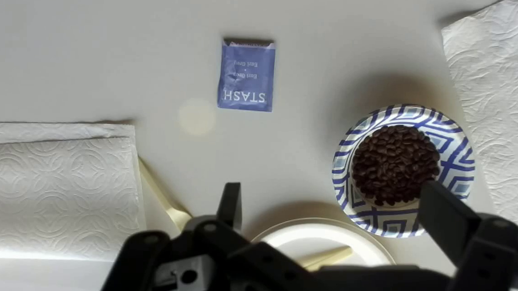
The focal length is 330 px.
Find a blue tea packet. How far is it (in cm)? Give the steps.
Location: (247, 75)
Edges: (244, 109), (249, 39)
Apparent size = sqrt((249 - 244)**2 + (109 - 39)**2) = 70 px
Actual size ~ 8.0 cm
Depth = focal length * actual size / apparent size = 330 * 8.0 / 70 = 37.7 cm
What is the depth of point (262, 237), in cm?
42.1
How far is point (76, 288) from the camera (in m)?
0.477
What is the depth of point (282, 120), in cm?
39.7
